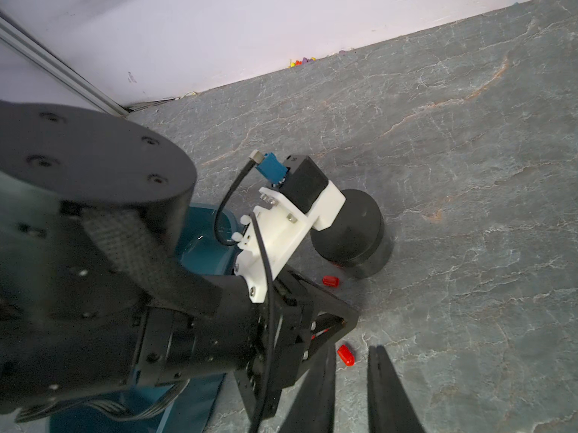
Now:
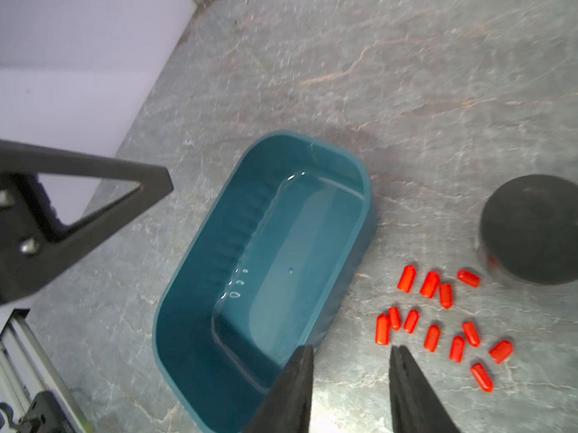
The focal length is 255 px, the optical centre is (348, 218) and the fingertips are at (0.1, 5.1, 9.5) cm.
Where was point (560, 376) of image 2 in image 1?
[398, 333]
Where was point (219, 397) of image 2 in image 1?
out of view
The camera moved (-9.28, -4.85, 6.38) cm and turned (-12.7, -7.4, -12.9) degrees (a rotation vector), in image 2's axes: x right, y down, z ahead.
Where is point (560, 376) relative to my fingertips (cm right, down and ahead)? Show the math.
In image 1: (398, 333)
Lens distortion: small
With the camera's turn undone = (398, 333) rotated by (12.7, 7.4, 12.9) degrees = (408, 284)
Parallax in x = 408 - 560 = -152 px
Pixels from centre = 408 - 348 = 60 px
Depth = (focal length * move right - pixels from centre * move ahead) / parallax = (255 * (-9.28) - 60 * 6.38) / (-152) = (-2366.4 - 382.8) / (-152) = -2749.2 / (-152) = 18.1 cm
Right of the camera ~ 15.1 cm
Down from the camera ~ 10.6 cm
Offset = (right, down, depth) - fingertips = (15.1, 10.6, 18.1) - (0.1, 5.1, 9.5) = (15.0, 5.5, 8.6) cm
Is that point where the fingertips would close? no
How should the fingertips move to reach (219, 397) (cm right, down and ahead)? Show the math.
In image 1: out of view, so can't triangulate
Depth by eye ~ 22.7 cm
Right of the camera ~ -11.6 cm
Down from the camera ~ 15.0 cm
Offset = (right, down, depth) - fingertips = (-11.6, 15.0, 22.7) - (0.1, 5.1, 9.5) = (-11.7, 9.9, 13.2) cm
Is that point where the fingertips would close? no
